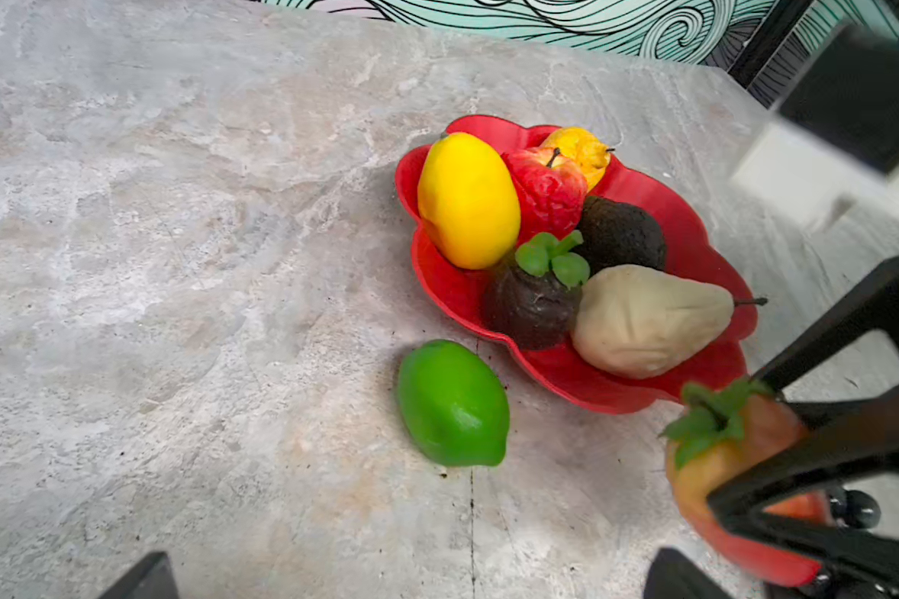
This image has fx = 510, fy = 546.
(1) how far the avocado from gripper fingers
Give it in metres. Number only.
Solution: 0.313
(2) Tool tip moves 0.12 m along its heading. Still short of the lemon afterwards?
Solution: Yes.
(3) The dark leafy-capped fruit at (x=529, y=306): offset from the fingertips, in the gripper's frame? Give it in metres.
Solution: right: 0.072, down: 0.061 and forward: 0.198
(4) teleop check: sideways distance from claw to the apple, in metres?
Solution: right: 0.095
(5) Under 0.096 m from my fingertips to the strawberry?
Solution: No.
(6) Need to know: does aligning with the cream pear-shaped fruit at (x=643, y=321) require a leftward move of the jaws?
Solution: No.
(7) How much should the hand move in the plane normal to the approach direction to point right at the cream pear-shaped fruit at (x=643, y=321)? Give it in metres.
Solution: right: 0.137 and down: 0.066
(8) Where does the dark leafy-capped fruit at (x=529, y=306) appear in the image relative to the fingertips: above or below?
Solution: Above.
